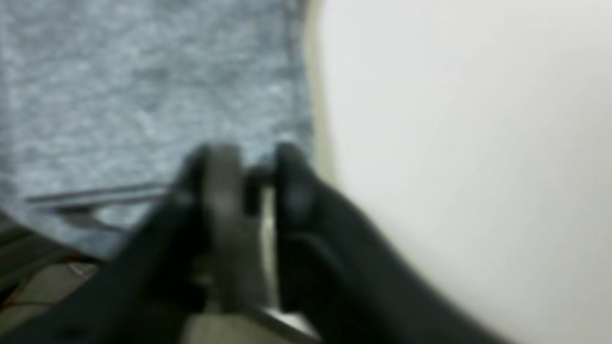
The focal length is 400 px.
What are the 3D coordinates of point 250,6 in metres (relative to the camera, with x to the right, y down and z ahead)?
(-0.017, -0.048, 0.120)

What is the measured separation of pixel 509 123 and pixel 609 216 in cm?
4.1

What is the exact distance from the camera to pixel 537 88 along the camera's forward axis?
0.12 metres

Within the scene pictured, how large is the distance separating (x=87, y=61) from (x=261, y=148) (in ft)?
0.21

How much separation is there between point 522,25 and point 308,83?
2.39 inches

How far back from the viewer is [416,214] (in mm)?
136

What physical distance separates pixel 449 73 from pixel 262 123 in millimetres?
57

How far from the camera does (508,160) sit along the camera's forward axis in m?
0.13

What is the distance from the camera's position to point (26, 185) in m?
0.12

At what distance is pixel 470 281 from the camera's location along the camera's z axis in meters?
0.14

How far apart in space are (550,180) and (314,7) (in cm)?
8.8

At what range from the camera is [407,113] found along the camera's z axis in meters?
0.13

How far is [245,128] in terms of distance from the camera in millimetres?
125

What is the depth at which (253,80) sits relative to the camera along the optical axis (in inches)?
4.87

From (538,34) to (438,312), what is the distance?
3.71 inches

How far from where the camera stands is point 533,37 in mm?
123

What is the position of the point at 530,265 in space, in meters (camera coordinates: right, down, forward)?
(0.070, 0.030, 0.136)

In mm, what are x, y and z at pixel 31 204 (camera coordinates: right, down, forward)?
(-90, 10, 120)
